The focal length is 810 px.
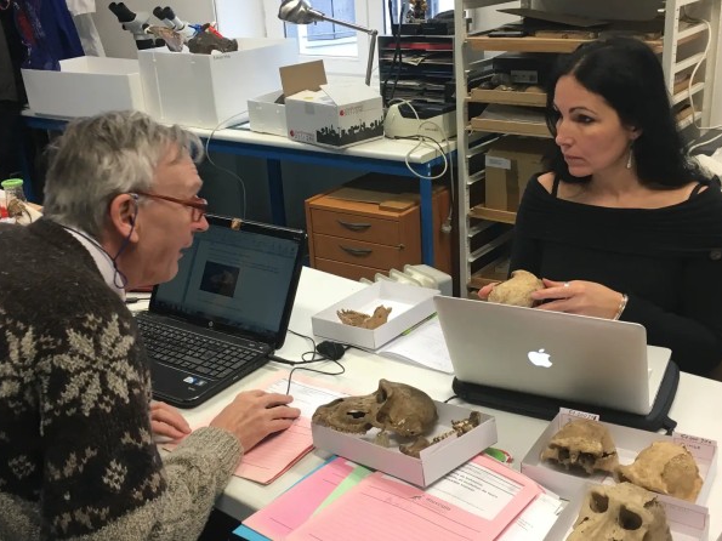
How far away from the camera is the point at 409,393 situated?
127 cm

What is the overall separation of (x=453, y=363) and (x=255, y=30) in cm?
344

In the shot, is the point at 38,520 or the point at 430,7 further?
the point at 430,7

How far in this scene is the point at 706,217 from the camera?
1611 mm

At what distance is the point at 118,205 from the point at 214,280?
581 millimetres

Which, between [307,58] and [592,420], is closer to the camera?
[592,420]

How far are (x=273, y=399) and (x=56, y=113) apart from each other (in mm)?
2993

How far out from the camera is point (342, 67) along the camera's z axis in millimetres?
4157

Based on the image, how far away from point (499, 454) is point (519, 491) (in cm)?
10

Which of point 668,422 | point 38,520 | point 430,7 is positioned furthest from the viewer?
point 430,7

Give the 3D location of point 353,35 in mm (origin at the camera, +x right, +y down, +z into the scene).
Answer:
(-37, -1203, 4132)

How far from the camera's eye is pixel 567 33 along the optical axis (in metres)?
2.50

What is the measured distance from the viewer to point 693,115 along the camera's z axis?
9.03 feet

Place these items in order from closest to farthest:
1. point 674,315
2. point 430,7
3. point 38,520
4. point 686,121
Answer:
point 38,520, point 674,315, point 686,121, point 430,7

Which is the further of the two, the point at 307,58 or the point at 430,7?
the point at 307,58

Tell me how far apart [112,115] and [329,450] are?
0.59 m

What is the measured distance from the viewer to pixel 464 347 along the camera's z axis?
1.32 metres

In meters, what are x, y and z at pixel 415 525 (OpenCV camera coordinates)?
(0.07, 0.34, 1.08)

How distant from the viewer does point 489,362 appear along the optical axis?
4.33 ft

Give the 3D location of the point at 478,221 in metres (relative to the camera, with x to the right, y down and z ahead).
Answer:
(0.45, -0.19, 3.06)

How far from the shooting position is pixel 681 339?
5.04 ft

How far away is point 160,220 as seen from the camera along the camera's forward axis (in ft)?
3.79

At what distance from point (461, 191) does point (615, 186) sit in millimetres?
1175
